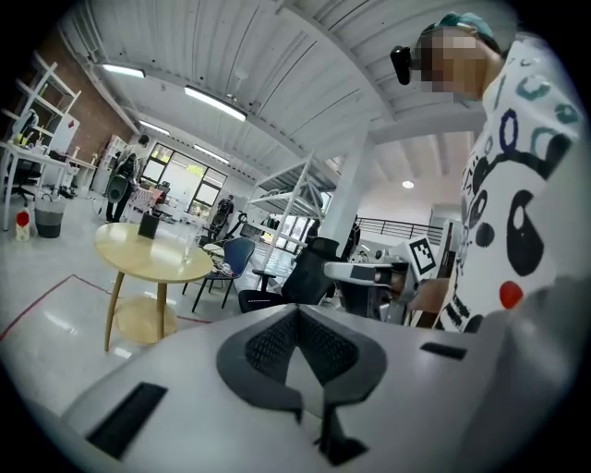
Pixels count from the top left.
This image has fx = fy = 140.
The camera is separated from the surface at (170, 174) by 13.5 ft.
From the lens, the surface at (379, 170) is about 17.1 ft away.
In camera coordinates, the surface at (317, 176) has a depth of 5.6 ft.
